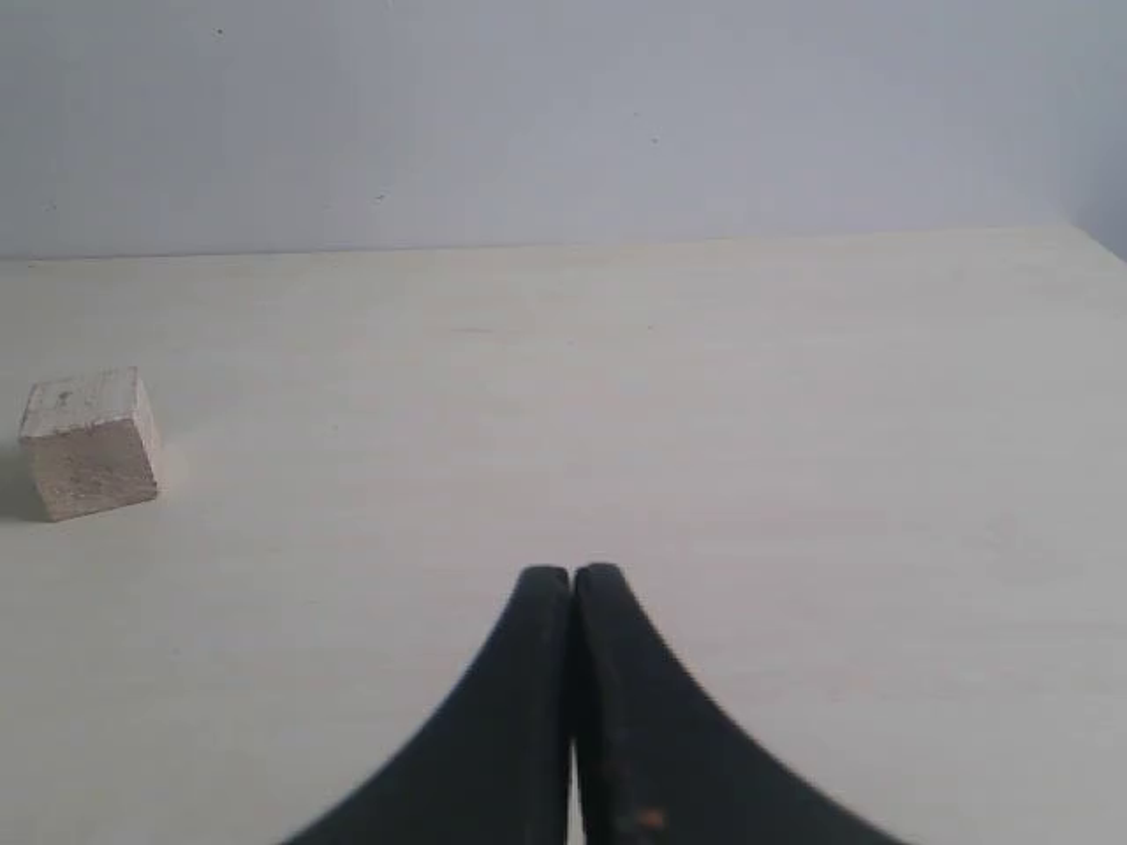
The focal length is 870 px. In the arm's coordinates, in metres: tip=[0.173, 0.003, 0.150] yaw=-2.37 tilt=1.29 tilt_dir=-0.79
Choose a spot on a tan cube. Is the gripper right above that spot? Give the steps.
Tan cube: at (92, 442)
Going straight down, the gripper lands: below the picture
Offset right in the picture ~ -0.221 m
Offset up in the picture ~ 0.242 m
Picture right, in the arm's axes = (cos(yaw), sin(yaw)) = (cos(-2.37), sin(-2.37)) = (-0.717, -0.697)
Picture up, in the arm's axes = (-sin(yaw), cos(yaw)) = (0.697, -0.717)
Move = offset right * picture right + offset up * picture up = -0.221 * (-0.717, -0.697) + 0.242 * (0.697, -0.717) = (0.327, -0.019) m
Goal = tip + move = (0.173, 0.003) + (0.327, -0.019) = (0.500, -0.016) m
Distance to move = sqrt(0.327**2 + (-0.019)**2) = 0.328 m
Lined up (within 0.02 m)? 0.328 >= 0.02, so no
